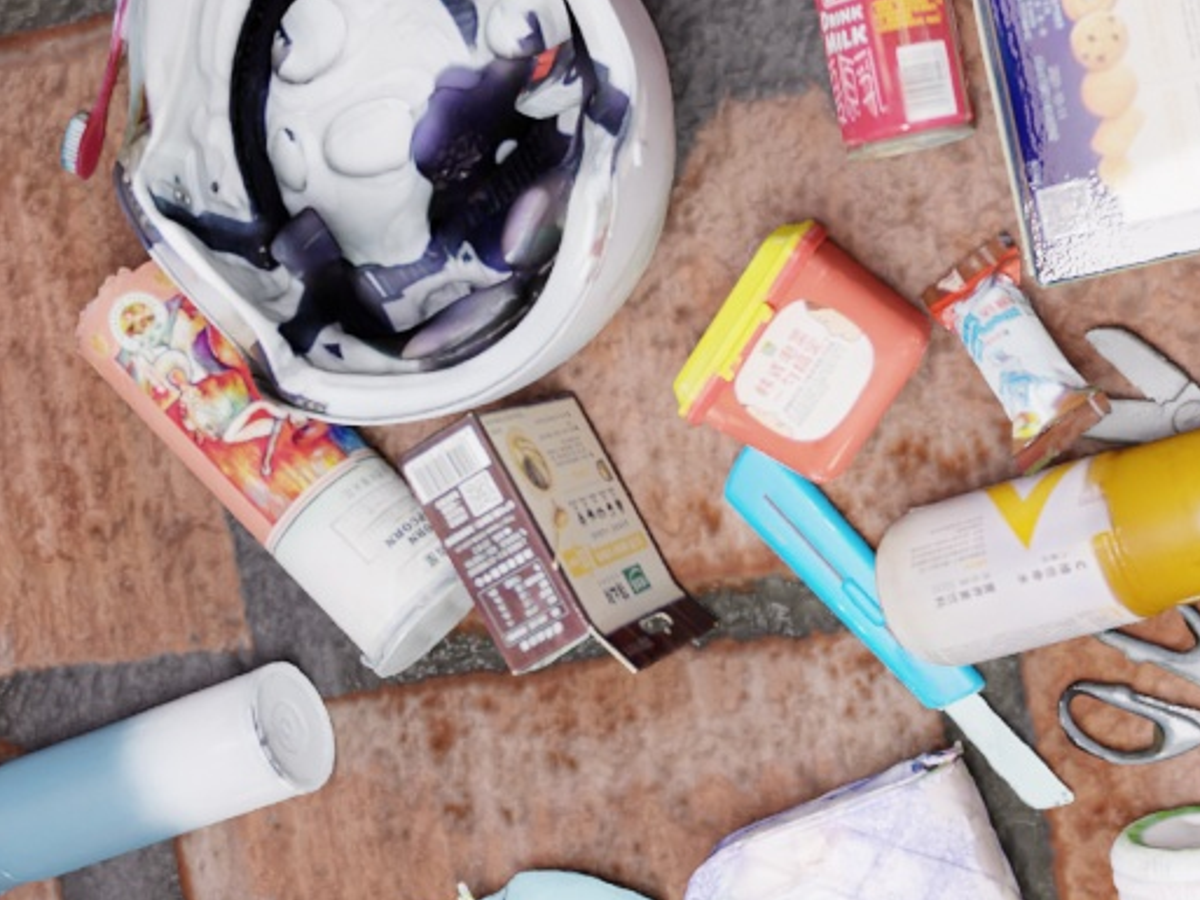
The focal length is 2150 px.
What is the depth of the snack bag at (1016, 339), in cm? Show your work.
Edges: (962, 260), (1070, 445)
Real size across the view ≈ 8.6 cm
Apparent size = √((1070 − 962)² + (445 − 260)²) = 214 px
Depth = focal length × real size ÷ apparent size = 2150 × 8.6 ÷ 214 = 86.4 cm
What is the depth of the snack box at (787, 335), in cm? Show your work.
Edges: (819, 223), (691, 423)
Real size across the view ≈ 9.8 cm
Apparent size = √((819 − 691)² + (423 − 223)²) = 237 px
Depth = focal length × real size ÷ apparent size = 2150 × 9.8 ÷ 237 = 88.9 cm
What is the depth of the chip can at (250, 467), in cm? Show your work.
Edges: (113, 277), (445, 638)
Real size across the view ≈ 22.5 cm
Apparent size = √((445 − 113)² + (638 − 277)²) = 490 px
Depth = focal length × real size ÷ apparent size = 2150 × 22.5 ÷ 490 = 98.7 cm
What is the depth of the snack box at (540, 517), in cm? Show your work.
Edges: (481, 412), (635, 672)
Real size across the view ≈ 12.9 cm
Apparent size = √((635 − 481)² + (672 − 412)²) = 302 px
Depth = focal length × real size ÷ apparent size = 2150 × 12.9 ÷ 302 = 91.8 cm
